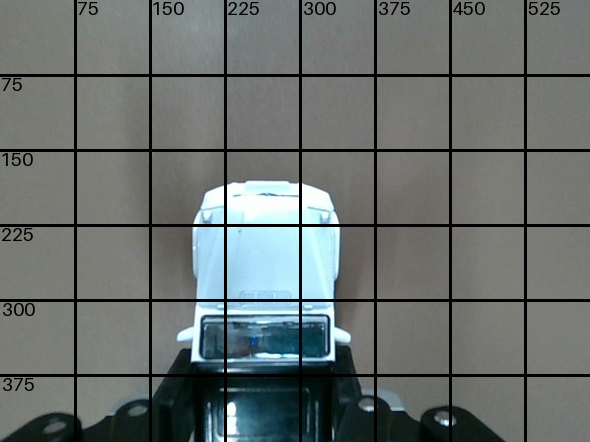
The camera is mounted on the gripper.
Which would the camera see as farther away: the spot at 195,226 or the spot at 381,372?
spot at 381,372
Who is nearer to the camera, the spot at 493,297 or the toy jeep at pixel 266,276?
toy jeep at pixel 266,276
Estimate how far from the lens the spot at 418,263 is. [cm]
17.3
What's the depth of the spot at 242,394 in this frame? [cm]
13.3
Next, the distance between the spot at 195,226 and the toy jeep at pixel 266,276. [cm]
3.0
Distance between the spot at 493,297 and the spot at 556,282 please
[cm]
2.7
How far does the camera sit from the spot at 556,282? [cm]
17.8
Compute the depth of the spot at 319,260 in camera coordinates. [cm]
13.9
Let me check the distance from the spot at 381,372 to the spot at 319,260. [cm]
7.1
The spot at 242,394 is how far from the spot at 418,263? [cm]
8.6
